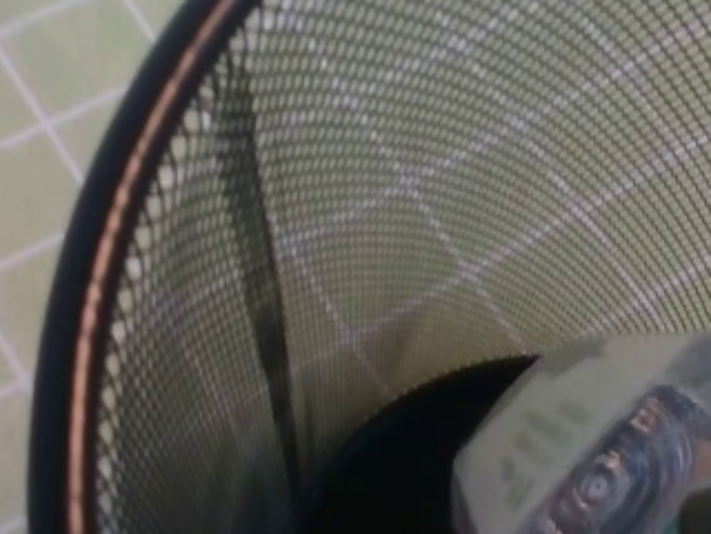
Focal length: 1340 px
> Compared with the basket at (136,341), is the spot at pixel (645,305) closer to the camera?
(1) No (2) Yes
(1) No
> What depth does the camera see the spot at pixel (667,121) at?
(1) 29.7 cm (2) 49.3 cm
(2) 49.3 cm
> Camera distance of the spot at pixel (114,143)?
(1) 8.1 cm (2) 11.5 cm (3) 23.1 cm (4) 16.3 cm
(4) 16.3 cm
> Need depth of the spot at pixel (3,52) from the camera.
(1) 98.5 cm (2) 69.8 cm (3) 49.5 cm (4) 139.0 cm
(3) 49.5 cm
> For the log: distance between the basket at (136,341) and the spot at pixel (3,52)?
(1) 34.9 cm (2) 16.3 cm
(1) 34.9 cm
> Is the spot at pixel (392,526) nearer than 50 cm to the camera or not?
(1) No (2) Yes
(2) Yes
